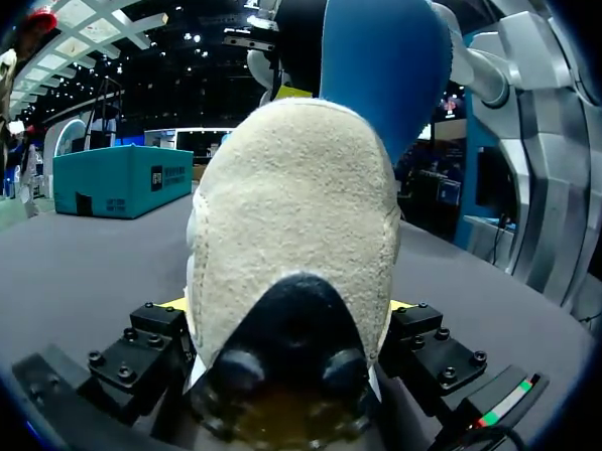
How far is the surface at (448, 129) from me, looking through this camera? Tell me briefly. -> About 260.4 cm from the camera.
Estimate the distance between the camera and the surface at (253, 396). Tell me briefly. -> Approximately 4.1 cm.
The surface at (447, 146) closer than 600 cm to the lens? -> Yes
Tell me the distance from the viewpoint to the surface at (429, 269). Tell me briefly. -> Approximately 23.6 cm.
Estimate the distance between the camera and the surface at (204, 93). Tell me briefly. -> 428.4 cm from the camera.
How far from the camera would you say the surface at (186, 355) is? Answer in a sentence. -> It's 6.4 cm away.
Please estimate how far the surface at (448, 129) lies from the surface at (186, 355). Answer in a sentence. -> The distance is about 387.9 cm.
